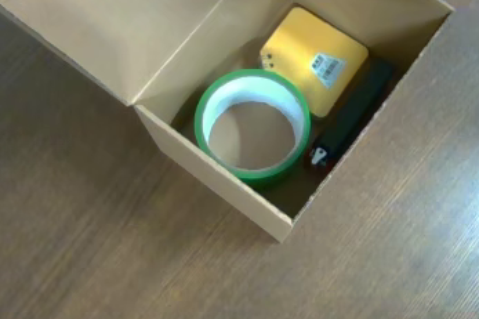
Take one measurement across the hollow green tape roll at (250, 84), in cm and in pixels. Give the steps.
True size ≈ 8.9 cm
Edge pixels: (209, 88), (299, 157)
Size in the image = √((299 − 209)² + (157 − 88)²) = 113 px
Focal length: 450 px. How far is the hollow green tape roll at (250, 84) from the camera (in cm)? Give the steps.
Distance = focal length × true size / size in the image = 450 × 8.9 / 113 = 35.4 cm
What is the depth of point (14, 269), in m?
0.38
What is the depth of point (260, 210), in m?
0.31
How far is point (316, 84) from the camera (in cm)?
38.9
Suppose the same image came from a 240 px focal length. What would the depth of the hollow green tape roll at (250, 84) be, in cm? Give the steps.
Distance = focal length × true size / size in the image = 240 × 8.9 / 113 = 18.9 cm
